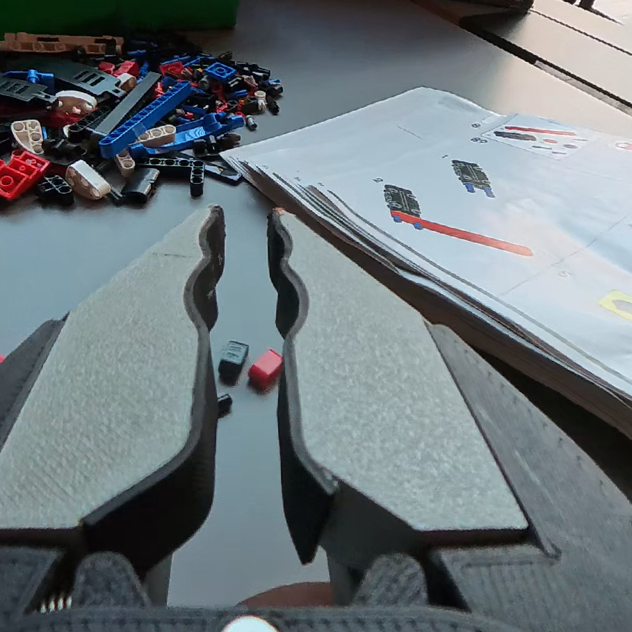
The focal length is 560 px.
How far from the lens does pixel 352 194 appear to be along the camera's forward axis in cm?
29.3

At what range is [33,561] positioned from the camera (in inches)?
2.35

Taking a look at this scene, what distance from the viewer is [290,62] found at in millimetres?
429

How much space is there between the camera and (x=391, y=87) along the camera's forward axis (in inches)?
16.46

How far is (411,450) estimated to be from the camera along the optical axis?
7.7cm

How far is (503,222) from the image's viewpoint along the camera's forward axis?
0.287 metres

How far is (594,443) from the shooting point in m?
0.227

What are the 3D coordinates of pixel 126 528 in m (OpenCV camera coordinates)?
(-0.023, 0.025, 0.066)

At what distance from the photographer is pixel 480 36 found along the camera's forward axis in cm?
54.3

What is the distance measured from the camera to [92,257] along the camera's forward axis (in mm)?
251
